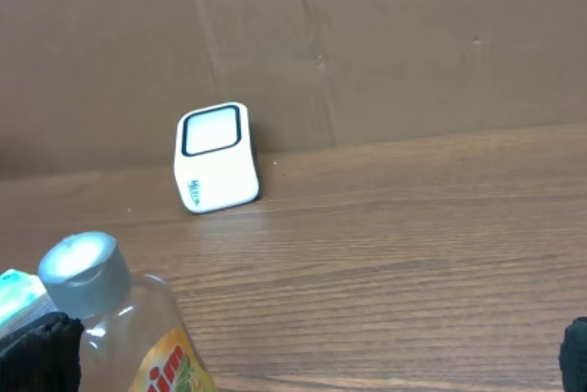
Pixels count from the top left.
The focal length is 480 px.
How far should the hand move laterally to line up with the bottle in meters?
Around 0.081 m to the left.
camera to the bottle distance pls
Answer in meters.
Roughly 0.207 m from the viewpoint.
